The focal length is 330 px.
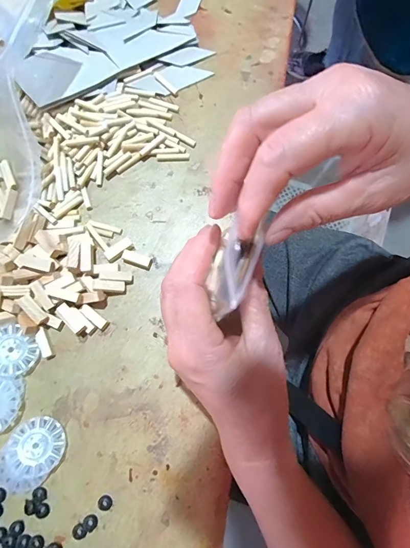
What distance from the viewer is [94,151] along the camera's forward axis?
303 millimetres

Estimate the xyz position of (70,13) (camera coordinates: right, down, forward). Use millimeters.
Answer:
(-138, -268, 340)

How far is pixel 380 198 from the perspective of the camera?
6.33 inches

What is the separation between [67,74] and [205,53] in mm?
138

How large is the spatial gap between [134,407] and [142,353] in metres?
0.042

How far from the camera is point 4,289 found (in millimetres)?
268

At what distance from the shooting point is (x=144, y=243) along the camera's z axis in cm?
29.2

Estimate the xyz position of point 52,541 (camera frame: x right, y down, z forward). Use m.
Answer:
(-0.110, 0.192, 0.238)

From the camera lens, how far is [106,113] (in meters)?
0.305

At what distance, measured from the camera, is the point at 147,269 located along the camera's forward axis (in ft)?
0.936

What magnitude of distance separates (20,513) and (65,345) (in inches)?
4.81

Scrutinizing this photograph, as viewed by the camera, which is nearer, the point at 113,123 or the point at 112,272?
the point at 112,272

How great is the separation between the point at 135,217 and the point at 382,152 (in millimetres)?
207

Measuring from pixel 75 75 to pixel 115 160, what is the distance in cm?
9.9

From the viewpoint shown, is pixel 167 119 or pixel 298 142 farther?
pixel 167 119

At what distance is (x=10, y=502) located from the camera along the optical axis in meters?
0.245

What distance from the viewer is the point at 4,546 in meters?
0.235

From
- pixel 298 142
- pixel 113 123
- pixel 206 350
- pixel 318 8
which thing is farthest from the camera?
pixel 318 8

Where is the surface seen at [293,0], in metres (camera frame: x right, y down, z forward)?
(0.095, -0.294, 0.356)

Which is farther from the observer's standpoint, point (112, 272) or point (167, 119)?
point (167, 119)

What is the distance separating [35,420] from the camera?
253 millimetres

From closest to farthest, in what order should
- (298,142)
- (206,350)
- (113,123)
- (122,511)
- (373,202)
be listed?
(298,142) → (373,202) → (206,350) → (122,511) → (113,123)

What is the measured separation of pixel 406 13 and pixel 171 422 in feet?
2.342
